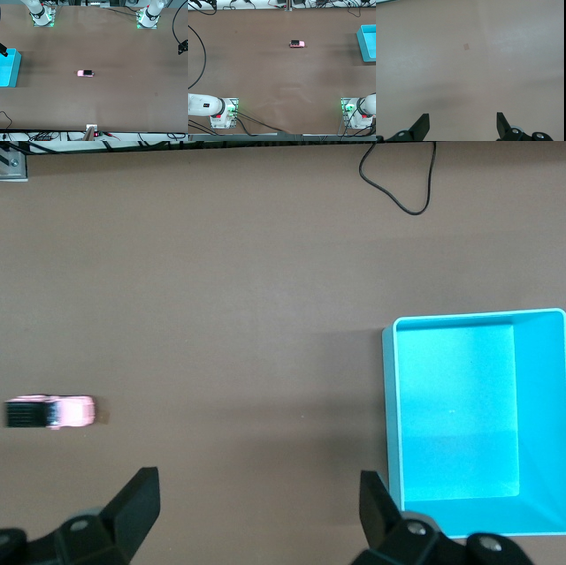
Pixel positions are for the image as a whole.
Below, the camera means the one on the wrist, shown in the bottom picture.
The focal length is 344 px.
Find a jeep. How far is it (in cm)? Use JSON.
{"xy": [48, 412], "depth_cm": 55.2}
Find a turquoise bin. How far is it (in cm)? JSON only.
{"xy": [389, 424], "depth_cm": 55.1}
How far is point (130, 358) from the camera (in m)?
0.593
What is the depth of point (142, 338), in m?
0.592
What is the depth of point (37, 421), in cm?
55.4
